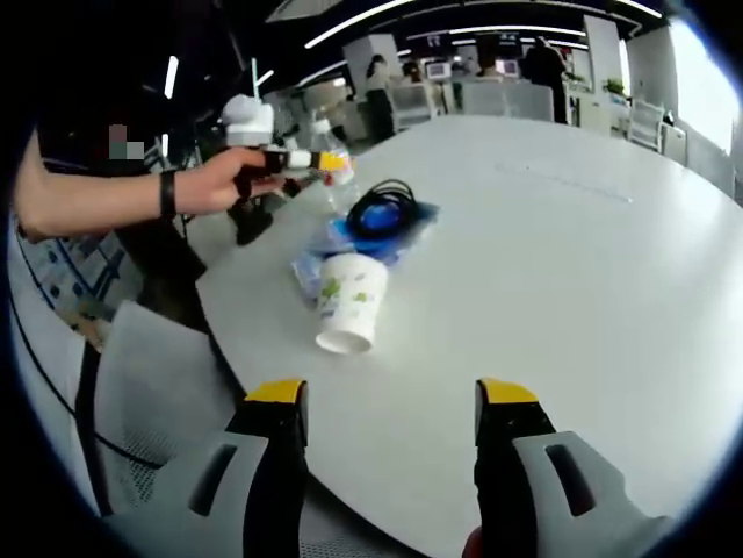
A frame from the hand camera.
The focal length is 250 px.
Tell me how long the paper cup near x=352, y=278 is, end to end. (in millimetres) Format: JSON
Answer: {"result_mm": 101}
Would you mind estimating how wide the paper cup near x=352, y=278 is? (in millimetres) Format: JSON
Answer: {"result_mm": 56}
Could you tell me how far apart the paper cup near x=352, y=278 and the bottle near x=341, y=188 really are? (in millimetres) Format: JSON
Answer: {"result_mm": 233}
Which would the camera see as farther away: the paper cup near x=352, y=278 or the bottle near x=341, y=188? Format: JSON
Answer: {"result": "bottle"}
